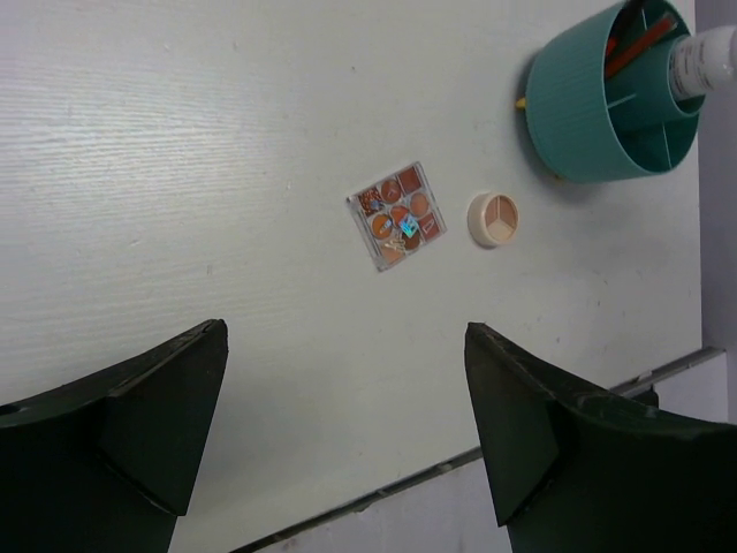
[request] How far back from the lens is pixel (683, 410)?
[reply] Depth: 604 millimetres.
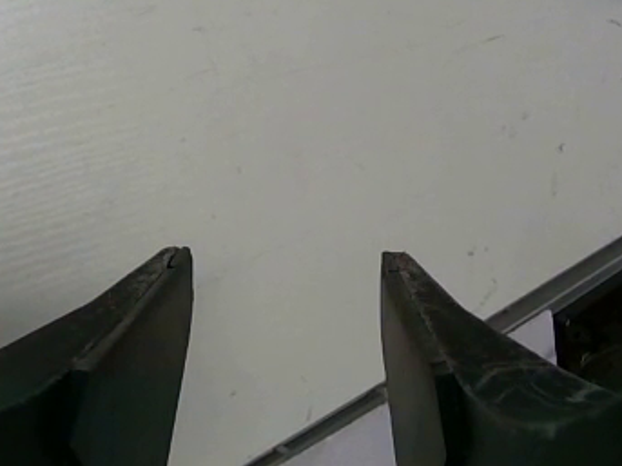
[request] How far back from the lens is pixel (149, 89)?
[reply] Depth: 284 millimetres.
